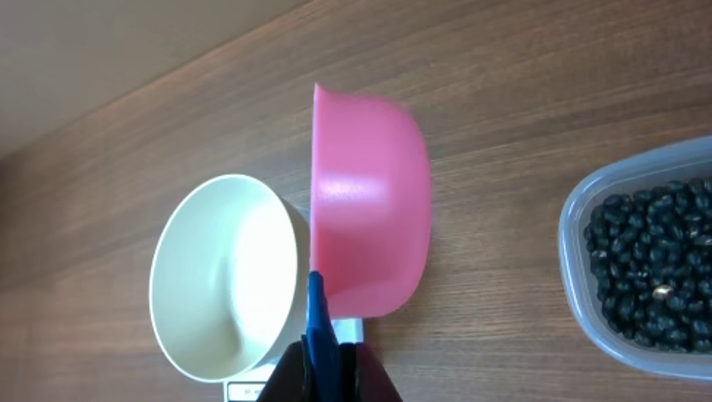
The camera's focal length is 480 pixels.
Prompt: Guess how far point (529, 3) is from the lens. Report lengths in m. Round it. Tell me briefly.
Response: That's 0.41 m.

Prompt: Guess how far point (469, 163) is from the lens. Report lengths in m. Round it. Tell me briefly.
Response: That's 0.40 m.

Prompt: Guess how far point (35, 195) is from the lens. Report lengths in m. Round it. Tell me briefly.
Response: That's 0.79 m.

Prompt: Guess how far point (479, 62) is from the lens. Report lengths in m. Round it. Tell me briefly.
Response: That's 0.42 m.

